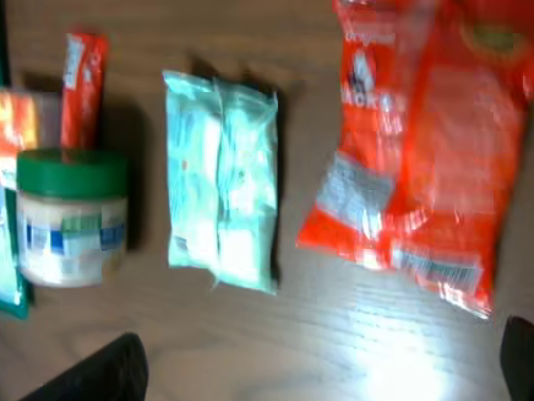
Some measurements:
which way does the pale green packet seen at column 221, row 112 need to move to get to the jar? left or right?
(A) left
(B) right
(A) left
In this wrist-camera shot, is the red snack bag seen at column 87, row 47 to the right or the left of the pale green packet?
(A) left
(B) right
(A) left
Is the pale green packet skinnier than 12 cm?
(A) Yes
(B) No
(A) Yes
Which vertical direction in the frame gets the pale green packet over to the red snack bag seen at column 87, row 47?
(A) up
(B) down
(A) up
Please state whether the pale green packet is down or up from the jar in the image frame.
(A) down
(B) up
(B) up
